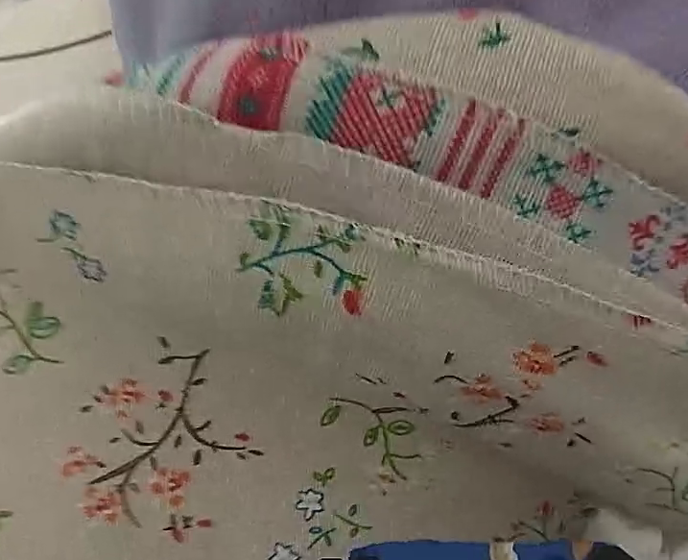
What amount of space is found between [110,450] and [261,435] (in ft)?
0.148

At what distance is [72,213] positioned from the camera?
5.52 inches

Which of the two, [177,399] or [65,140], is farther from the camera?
[177,399]

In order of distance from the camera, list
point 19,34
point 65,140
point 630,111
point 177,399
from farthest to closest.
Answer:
point 19,34 > point 177,399 > point 65,140 > point 630,111

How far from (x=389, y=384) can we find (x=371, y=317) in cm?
2.5

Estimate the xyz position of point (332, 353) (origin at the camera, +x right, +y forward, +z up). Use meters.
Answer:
(-0.003, 0.147, -0.018)

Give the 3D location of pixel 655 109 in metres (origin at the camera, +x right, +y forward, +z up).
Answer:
(0.064, 0.109, 0.039)

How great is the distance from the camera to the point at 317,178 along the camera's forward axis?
0.127 meters

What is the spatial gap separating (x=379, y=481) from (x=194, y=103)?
122mm

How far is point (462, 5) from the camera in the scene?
119mm

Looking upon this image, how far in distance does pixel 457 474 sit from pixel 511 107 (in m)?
0.121

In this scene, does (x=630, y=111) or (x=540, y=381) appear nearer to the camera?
(x=630, y=111)

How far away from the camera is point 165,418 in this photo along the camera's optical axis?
162mm

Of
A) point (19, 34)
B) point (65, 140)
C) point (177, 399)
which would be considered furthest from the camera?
point (19, 34)

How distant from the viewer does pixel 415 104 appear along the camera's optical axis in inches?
4.72

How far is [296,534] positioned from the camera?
0.522 feet

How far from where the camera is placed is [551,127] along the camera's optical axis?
0.116 m

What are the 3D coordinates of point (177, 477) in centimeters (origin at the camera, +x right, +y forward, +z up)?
(-4.8, 15.5, -5.4)

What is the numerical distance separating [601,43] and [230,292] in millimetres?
103

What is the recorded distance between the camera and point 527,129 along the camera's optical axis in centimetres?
11.7

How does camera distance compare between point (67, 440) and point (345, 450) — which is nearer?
point (67, 440)

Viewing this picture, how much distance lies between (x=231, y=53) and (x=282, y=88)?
0.016m

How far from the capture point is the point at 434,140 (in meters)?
0.122
